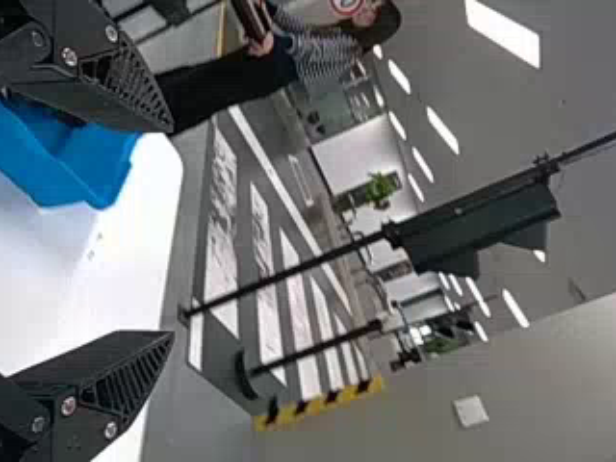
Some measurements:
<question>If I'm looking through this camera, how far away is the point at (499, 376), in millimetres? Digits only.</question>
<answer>2005</answer>
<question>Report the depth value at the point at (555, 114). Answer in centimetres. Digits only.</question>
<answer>321.4</answer>
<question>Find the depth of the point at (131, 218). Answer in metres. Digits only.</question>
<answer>0.643</answer>
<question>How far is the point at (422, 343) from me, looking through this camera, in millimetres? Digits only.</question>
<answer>7043</answer>
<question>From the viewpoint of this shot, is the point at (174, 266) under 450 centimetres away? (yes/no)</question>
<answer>yes</answer>
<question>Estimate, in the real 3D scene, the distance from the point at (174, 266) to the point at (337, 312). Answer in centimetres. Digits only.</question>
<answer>443.2</answer>
